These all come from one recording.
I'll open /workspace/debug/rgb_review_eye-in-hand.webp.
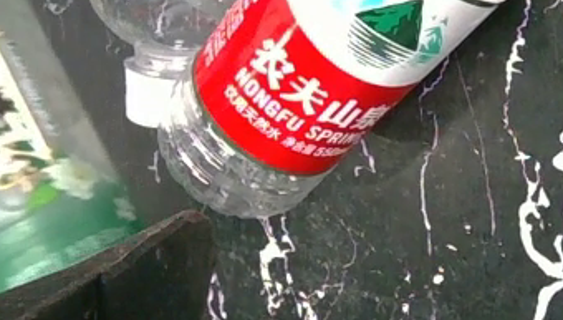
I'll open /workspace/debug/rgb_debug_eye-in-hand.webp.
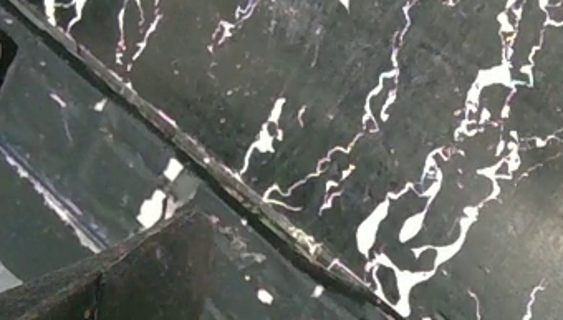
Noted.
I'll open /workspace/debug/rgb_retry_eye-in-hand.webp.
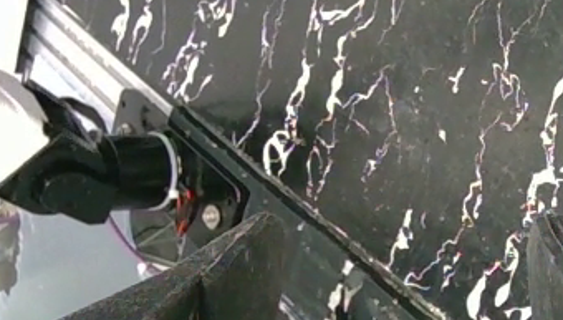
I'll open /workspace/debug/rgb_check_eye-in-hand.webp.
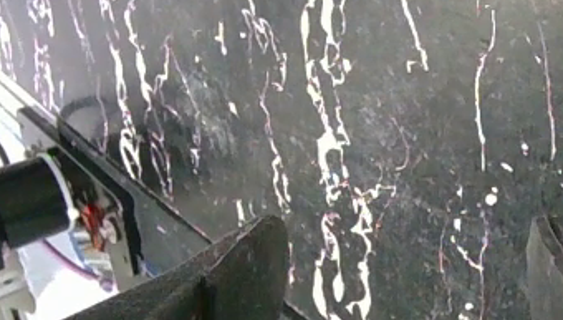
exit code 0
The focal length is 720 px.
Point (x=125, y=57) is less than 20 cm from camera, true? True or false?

False

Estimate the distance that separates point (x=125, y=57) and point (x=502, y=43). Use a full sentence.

The real-world distance between point (x=125, y=57) and point (x=502, y=43) is approximately 28.8 cm.

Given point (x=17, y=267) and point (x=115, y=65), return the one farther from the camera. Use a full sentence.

Comparing point (x=115, y=65) and point (x=17, y=267), the more distant object is point (x=17, y=267).

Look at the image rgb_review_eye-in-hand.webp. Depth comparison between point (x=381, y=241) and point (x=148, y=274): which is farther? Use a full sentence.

For point (x=381, y=241) versus point (x=148, y=274), the deeper object is point (x=381, y=241).

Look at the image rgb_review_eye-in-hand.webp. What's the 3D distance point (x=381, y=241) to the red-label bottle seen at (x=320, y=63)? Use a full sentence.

Measured in 3D, the distance from point (x=381, y=241) to the red-label bottle seen at (x=320, y=63) is 9.9 cm.

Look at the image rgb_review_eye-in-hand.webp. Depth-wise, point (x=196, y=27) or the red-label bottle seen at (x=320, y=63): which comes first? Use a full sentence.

Of point (x=196, y=27) and the red-label bottle seen at (x=320, y=63), the lower depth value goes to the red-label bottle seen at (x=320, y=63).

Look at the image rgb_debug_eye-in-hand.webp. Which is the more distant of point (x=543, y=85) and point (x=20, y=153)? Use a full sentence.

Given point (x=543, y=85) and point (x=20, y=153), the farther one from the lens is point (x=20, y=153).

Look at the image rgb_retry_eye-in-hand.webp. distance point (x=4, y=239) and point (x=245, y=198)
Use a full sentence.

The real-world distance between point (x=4, y=239) and point (x=245, y=198) is approximately 46.0 cm.

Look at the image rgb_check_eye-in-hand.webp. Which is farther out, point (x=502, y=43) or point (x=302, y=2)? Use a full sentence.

Checking point (x=502, y=43) against point (x=302, y=2), the farther from the camera turns out to be point (x=302, y=2).

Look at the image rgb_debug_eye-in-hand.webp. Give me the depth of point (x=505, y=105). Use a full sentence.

The camera sees point (x=505, y=105) at a depth of 27.1 cm.

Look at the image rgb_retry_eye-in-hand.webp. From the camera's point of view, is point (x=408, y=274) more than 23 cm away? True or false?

True

